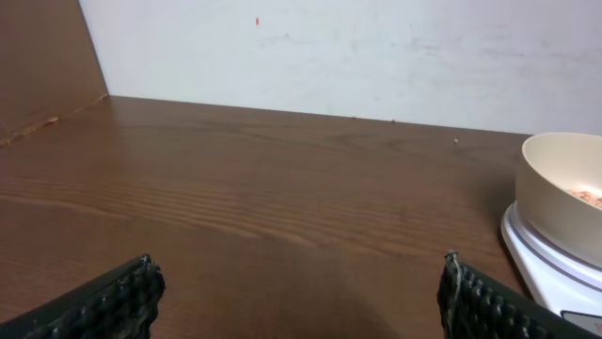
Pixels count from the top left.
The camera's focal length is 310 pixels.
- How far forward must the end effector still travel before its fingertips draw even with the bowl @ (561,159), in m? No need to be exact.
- Around 0.24 m to go.
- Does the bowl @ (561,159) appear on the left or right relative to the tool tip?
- Right, I think.
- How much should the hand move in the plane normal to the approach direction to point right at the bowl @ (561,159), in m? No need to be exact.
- Move the gripper 0.29 m to the right and 0.07 m down.
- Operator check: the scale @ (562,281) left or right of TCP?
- Right, no doubt.
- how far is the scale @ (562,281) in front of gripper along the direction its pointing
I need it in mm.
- 125 mm.
